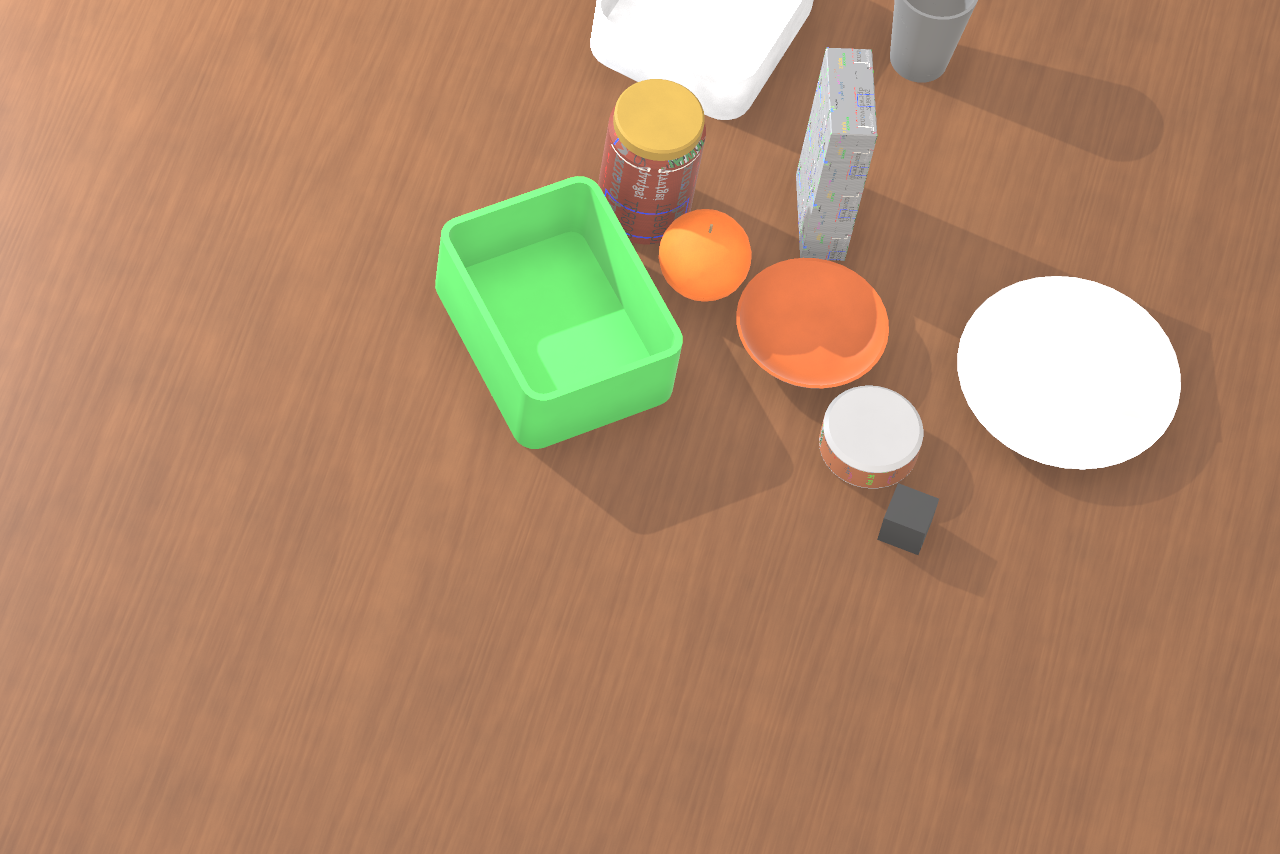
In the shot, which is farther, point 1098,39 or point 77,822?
point 1098,39

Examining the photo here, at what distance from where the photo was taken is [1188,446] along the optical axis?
12.408ft

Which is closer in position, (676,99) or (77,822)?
(77,822)

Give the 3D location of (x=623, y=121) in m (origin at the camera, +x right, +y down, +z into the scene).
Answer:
(-0.014, -0.256, 3.720)

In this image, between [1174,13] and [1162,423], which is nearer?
[1162,423]

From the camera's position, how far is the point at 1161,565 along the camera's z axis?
3.719 meters

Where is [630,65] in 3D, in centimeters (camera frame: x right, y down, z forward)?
(-0.8, -31.8, 390.4)

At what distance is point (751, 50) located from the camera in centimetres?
394.4

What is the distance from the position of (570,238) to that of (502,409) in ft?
0.614

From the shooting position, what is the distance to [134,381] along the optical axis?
3707 millimetres

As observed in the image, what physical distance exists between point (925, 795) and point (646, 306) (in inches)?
18.99

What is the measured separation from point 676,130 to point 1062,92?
424mm

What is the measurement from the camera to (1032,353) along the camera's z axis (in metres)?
3.809

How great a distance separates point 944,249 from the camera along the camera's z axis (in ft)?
12.663

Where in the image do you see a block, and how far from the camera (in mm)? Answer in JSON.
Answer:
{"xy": [908, 519], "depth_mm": 3673}

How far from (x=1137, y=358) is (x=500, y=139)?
58.5 centimetres

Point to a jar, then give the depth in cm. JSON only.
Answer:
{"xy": [652, 157], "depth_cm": 371.6}

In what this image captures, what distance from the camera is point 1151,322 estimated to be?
3816 mm

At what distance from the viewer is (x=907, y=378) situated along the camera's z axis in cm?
378.8
